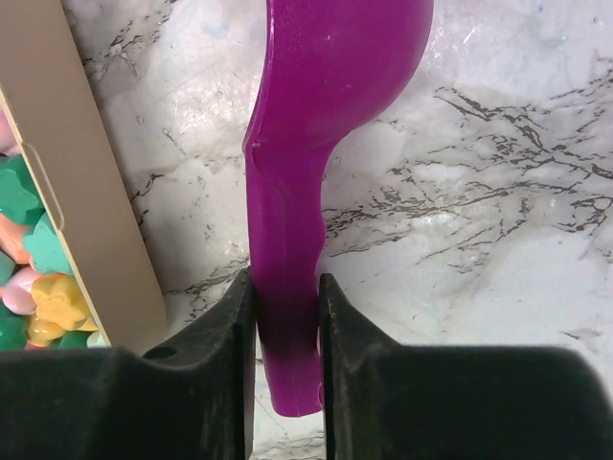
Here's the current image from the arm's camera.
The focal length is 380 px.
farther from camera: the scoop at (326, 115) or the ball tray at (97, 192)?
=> the ball tray
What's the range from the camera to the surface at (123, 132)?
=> about 14.0 centimeters
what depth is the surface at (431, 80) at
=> about 12.4 centimeters
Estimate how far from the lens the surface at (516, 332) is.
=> about 15.6 centimeters
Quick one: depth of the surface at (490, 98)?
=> about 12.4 centimeters
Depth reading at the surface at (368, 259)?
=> about 15.0 centimeters
